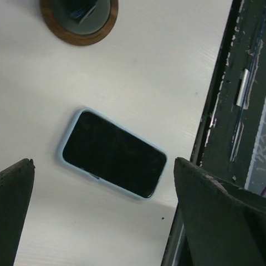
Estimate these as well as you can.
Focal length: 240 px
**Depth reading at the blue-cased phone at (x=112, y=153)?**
0.307m

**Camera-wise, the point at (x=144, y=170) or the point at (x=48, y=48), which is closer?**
The point at (x=48, y=48)

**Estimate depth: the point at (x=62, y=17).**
0.272m

